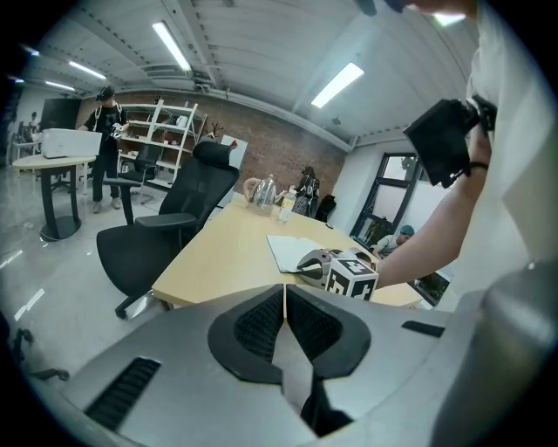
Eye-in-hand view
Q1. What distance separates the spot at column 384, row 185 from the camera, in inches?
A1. roughly 98.0 inches

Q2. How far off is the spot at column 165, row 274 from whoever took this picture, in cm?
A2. roughly 19.0 centimetres

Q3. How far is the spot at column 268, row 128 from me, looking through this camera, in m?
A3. roughly 2.936 metres

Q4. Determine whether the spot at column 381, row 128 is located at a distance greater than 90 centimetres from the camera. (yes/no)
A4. yes

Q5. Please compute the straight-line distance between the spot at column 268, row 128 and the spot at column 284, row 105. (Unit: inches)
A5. roughly 29.0 inches

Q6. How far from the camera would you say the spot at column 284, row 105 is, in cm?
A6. roughly 266.6 centimetres

